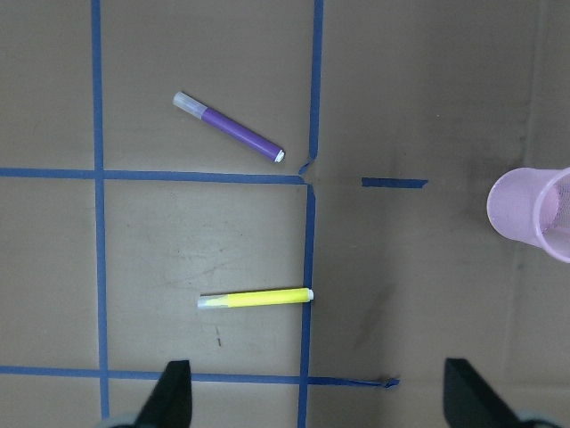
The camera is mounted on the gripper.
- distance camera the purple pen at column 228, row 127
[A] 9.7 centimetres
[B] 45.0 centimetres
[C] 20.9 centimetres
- [B] 45.0 centimetres
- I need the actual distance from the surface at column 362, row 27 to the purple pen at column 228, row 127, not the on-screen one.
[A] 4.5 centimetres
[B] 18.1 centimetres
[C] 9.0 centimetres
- [B] 18.1 centimetres
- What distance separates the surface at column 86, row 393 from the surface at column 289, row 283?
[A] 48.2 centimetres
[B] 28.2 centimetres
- [B] 28.2 centimetres
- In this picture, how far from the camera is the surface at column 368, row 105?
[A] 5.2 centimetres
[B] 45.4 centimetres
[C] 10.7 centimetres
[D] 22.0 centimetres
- [B] 45.4 centimetres
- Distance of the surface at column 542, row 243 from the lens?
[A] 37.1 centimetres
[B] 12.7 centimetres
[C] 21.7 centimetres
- [A] 37.1 centimetres
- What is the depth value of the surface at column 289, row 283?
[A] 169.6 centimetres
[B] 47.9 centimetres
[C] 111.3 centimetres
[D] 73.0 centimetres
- [B] 47.9 centimetres
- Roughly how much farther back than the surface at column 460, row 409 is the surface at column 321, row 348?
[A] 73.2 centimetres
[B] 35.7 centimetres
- [B] 35.7 centimetres
